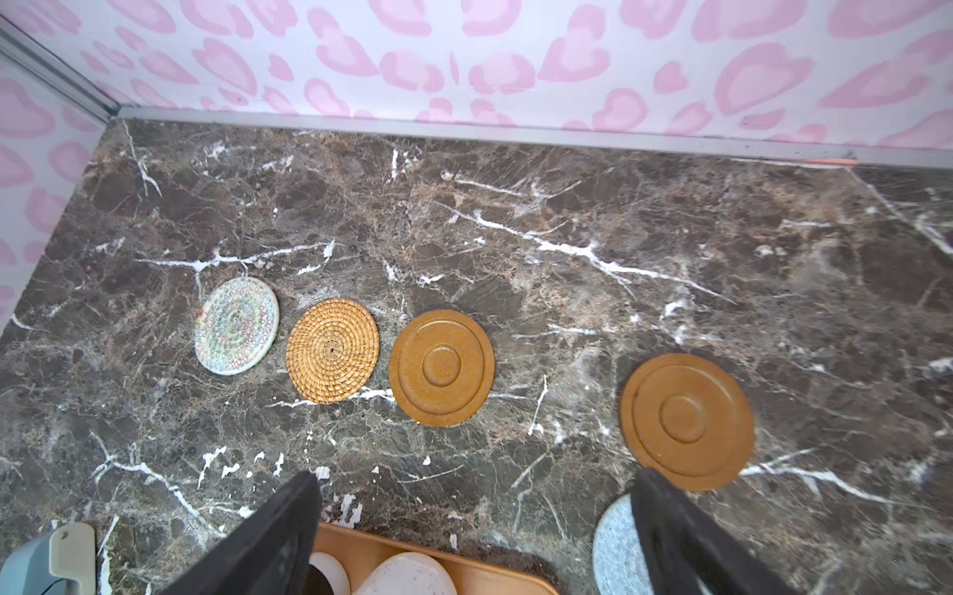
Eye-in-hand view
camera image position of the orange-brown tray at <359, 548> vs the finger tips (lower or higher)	lower
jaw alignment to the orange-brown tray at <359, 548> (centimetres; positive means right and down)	-10.5, 24.8
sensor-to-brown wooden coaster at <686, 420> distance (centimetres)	30.0
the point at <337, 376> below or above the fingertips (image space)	above
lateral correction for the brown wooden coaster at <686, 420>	right
